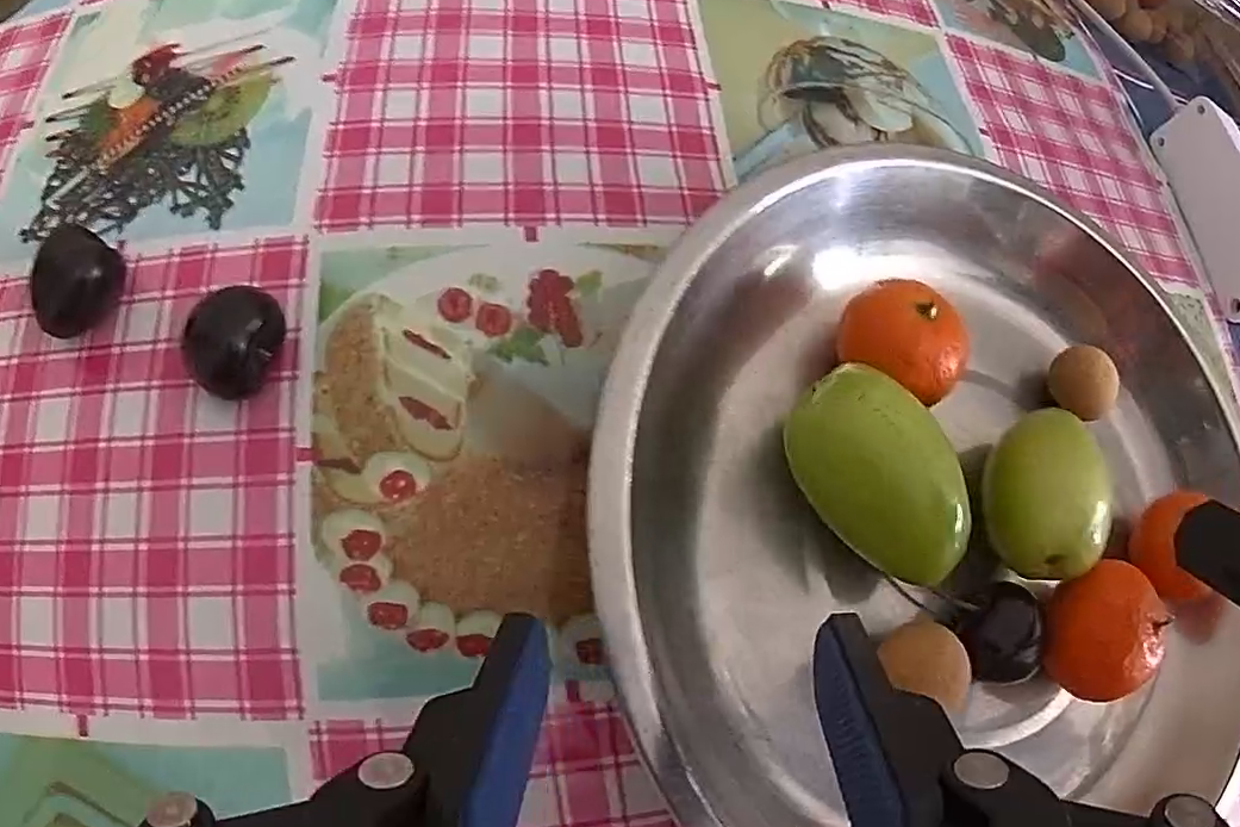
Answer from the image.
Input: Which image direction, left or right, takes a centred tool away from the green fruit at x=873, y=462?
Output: left
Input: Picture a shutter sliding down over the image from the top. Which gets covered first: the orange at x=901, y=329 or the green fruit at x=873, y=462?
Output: the orange
